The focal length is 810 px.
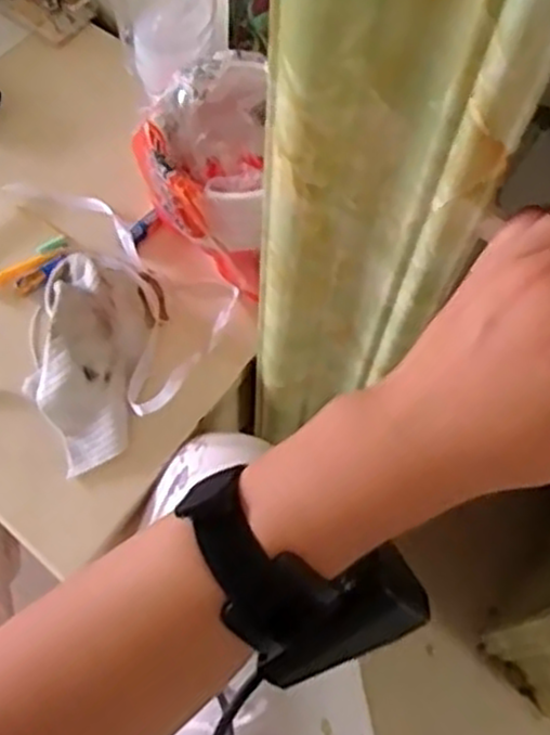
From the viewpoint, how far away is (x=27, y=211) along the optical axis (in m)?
0.69

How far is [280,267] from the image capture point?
0.46 meters

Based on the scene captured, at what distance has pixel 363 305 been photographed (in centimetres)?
44.7

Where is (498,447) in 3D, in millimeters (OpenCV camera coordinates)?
(74, 23, 297)

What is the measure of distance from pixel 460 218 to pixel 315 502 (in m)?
0.12

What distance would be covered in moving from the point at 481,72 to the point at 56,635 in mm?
253

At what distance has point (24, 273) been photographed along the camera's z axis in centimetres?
65.5

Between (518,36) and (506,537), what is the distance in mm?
706

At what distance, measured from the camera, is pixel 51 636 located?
0.32 m

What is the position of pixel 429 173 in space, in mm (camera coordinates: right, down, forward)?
(60, -78, 321)

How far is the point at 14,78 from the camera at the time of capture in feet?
2.42

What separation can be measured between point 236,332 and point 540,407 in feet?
1.24

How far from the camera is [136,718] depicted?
1.061 ft

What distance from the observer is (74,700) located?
0.32 meters

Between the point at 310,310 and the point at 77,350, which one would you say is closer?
the point at 310,310

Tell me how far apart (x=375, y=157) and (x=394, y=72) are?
53 millimetres

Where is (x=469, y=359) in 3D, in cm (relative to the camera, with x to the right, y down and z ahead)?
(6.7, -0.6, 30.2)

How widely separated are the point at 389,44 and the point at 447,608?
723 millimetres

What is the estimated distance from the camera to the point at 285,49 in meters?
0.30
